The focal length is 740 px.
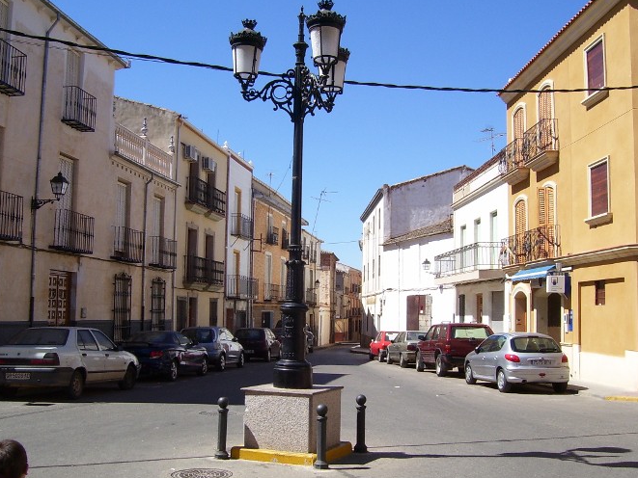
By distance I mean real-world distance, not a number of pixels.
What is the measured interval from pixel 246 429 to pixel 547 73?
1886cm

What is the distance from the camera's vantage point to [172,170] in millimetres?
30453

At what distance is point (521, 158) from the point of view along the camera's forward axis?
25.5 metres

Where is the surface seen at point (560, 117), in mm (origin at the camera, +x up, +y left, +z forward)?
(3733, -7370, 22780)

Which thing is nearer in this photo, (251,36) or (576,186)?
(251,36)

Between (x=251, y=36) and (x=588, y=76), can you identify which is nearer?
(x=251, y=36)

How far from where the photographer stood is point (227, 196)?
3716 centimetres

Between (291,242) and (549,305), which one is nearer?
(291,242)

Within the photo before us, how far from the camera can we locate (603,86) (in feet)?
64.4

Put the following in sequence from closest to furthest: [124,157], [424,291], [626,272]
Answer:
1. [626,272]
2. [124,157]
3. [424,291]

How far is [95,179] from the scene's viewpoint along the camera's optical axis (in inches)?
913

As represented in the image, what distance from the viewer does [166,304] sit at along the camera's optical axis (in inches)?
1148

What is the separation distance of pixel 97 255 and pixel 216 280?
39.2 ft

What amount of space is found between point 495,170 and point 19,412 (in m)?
21.4

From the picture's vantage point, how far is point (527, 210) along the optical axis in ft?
83.9

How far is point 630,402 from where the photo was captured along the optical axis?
645 inches

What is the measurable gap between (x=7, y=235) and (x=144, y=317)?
9.62 m

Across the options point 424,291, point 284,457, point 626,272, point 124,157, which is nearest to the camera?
point 284,457

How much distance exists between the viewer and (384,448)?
973 cm

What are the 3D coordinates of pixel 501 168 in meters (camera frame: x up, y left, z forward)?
(2.66, -6.84, 27.97)

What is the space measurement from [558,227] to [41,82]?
52.0 ft

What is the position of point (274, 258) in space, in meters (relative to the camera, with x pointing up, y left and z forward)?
(-1.26, 2.85, 47.59)

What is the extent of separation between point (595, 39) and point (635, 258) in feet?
20.8
